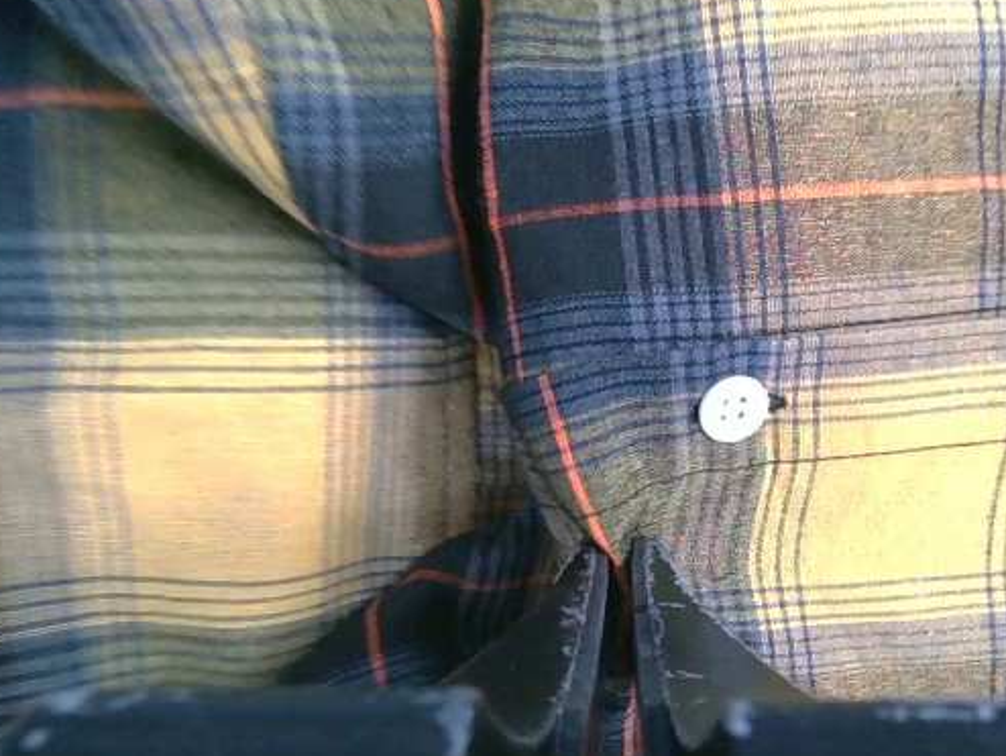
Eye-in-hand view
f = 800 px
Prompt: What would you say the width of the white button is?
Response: 1.4 cm

